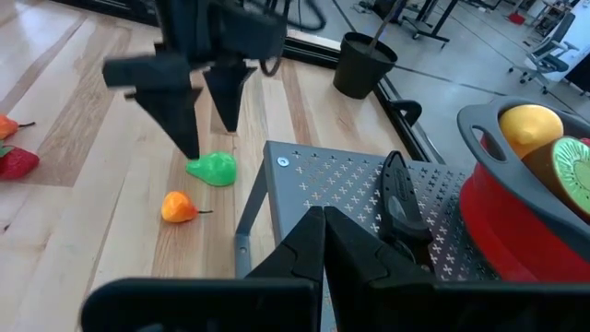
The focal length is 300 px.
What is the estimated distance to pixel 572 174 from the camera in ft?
0.527

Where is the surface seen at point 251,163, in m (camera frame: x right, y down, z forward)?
(-0.060, -0.006, 0.407)

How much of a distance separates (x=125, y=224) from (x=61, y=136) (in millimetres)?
144

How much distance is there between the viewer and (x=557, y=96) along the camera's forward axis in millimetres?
4346

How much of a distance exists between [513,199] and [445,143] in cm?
256.3

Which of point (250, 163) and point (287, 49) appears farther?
point (287, 49)

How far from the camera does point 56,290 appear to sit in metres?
0.238

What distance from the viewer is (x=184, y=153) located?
0.921 ft

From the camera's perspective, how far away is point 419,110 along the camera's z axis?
633 millimetres

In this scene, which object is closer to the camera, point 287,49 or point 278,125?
point 278,125

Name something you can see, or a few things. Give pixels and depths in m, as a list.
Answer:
- perforated grey metal stand [350, 189]: 0.230 m

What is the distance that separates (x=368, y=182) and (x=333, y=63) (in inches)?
20.56

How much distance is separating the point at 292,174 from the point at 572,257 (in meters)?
0.166

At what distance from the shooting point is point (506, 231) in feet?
0.637

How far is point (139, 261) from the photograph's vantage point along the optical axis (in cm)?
27.4

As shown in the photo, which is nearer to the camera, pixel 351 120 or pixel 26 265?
pixel 26 265

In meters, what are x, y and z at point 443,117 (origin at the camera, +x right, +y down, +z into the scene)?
(1.404, -0.476, 2.827)

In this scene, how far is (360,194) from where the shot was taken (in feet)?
0.758
